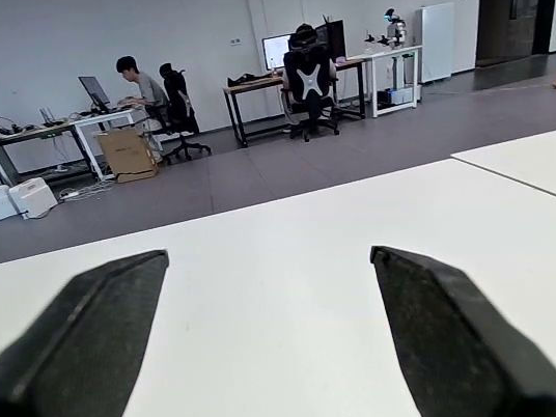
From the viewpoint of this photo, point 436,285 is 0.066 m away.
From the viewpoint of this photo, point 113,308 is 0.069 m away.
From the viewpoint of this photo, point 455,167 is 0.416 m away.
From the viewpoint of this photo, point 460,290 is 0.062 m away.
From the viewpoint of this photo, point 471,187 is 0.363 m away.
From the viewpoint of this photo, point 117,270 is 0.074 m away.
